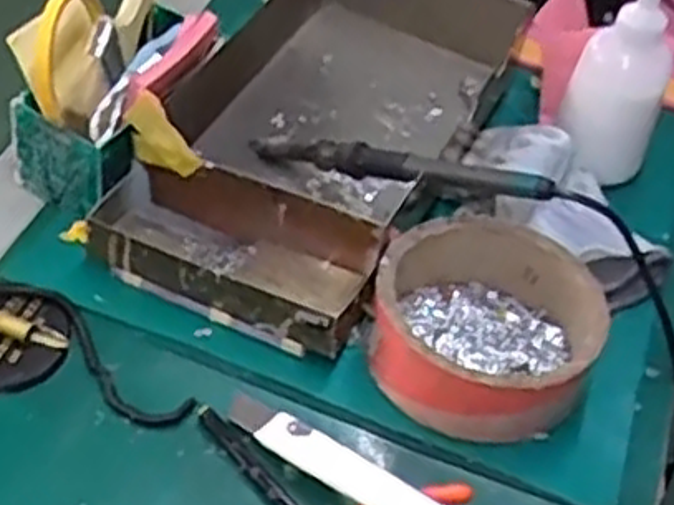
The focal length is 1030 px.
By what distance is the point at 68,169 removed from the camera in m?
0.606

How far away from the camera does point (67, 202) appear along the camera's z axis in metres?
0.628

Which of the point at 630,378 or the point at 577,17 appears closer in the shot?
the point at 630,378

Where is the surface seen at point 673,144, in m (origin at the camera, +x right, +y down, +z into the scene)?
(0.267, -0.085, 0.847)

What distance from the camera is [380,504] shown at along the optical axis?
48.9 centimetres

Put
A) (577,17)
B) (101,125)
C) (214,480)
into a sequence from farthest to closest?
(577,17)
(101,125)
(214,480)

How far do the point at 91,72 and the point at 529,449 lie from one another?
321 mm

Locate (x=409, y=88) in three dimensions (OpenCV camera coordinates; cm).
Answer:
(5.1, -11.6, 74.2)

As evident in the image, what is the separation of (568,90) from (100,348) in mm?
354

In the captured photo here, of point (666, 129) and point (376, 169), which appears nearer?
point (376, 169)

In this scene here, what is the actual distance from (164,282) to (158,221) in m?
0.051

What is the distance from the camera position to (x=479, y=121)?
28.30 inches

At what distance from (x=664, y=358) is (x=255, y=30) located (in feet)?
1.112

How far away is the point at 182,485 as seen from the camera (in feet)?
1.691

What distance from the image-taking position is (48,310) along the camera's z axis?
0.565m

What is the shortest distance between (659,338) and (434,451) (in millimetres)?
156

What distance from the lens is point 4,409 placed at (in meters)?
0.530

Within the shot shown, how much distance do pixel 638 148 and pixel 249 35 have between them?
0.273m

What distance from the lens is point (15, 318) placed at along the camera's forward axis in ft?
1.802

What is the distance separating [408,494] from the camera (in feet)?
1.606

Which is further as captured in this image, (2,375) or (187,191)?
(187,191)

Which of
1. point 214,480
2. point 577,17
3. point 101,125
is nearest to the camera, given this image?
point 214,480

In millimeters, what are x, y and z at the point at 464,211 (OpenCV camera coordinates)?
(81, -26, 670)
